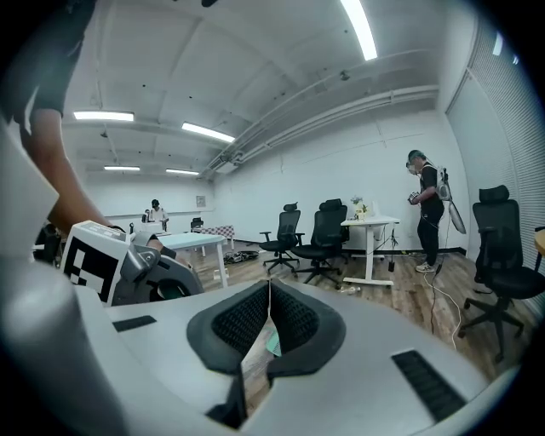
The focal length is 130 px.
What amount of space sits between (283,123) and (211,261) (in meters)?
3.86

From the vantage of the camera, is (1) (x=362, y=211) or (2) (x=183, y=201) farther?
(2) (x=183, y=201)

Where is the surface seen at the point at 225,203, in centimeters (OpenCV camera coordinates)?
(-192.6, -50.5, 520.5)

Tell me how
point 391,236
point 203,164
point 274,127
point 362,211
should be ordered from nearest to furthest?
point 362,211 → point 391,236 → point 274,127 → point 203,164

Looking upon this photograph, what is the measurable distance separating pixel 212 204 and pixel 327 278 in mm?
5574

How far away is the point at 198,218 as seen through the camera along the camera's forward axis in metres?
4.33

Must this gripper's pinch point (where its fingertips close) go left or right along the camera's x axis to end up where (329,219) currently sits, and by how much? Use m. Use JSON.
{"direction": "right", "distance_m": 0.845}

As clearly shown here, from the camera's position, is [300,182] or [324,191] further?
[300,182]

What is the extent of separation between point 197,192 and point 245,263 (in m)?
4.36

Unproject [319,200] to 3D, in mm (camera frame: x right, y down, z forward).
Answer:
(1058, -338, 2707)

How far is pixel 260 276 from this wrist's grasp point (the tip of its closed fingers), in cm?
194.7

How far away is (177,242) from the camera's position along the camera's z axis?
3.454ft

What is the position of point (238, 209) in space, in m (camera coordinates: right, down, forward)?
(-1.181, -0.253, 4.604)

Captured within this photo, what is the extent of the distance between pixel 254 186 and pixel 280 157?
4.073ft

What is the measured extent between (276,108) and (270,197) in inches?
86.91

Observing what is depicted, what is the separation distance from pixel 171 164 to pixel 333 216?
5235 millimetres

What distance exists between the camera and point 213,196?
577.9cm

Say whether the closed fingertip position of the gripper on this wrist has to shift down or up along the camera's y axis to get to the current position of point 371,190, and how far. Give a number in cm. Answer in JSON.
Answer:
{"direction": "up", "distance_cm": 52.5}

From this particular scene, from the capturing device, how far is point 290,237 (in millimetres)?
2006

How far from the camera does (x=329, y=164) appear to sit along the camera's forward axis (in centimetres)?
250.9

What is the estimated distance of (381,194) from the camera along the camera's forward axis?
188.7 centimetres

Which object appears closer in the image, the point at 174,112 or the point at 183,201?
the point at 174,112

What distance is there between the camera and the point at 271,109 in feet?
8.89

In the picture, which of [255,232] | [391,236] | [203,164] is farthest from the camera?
[203,164]

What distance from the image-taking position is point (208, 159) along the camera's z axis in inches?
172.82

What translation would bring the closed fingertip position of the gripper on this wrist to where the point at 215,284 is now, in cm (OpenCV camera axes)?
(-79.8, 94.8, 155.4)

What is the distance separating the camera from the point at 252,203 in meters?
4.11
